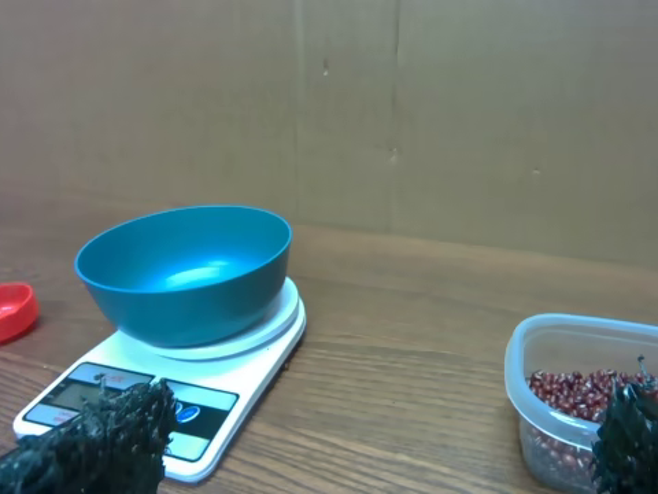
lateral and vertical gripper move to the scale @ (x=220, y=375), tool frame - left: 0.132 metres and down: 0.160 metres
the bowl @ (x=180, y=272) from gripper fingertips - 0.397 metres
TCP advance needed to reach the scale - 0.195 metres
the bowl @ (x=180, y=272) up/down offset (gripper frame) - down: 0.133 metres
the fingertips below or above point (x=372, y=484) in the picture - above
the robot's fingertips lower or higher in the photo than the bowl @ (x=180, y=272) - lower
